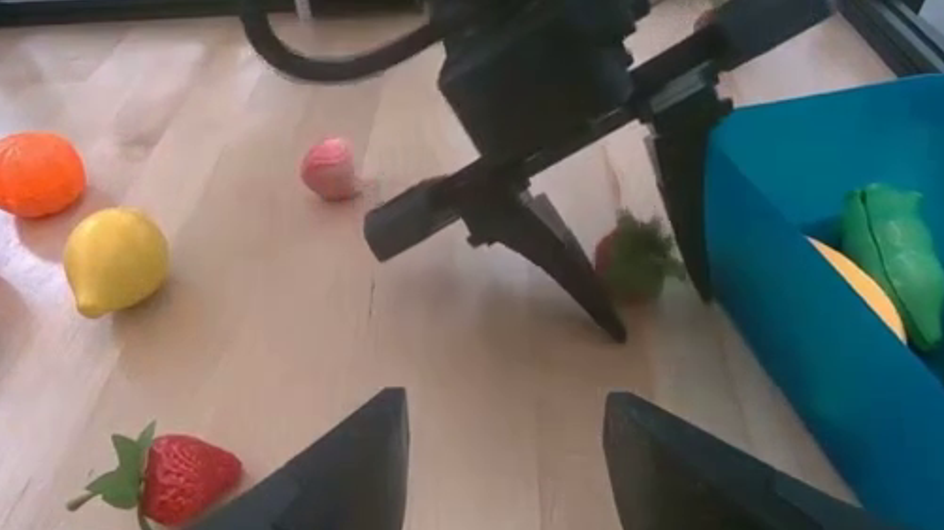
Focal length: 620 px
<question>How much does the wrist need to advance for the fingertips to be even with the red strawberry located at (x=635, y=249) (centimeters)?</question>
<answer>Roughly 17.1 centimeters.</answer>
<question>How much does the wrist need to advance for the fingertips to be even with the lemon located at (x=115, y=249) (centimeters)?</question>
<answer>Roughly 17.7 centimeters.</answer>
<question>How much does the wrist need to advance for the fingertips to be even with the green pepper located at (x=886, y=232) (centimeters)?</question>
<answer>Roughly 15.6 centimeters.</answer>
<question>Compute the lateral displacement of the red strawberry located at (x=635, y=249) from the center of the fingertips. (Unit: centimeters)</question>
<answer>Right 7.4 centimeters.</answer>
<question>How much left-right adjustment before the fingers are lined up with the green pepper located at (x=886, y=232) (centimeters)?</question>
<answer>Right 17.4 centimeters.</answer>
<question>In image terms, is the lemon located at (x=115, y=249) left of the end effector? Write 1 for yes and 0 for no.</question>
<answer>1</answer>
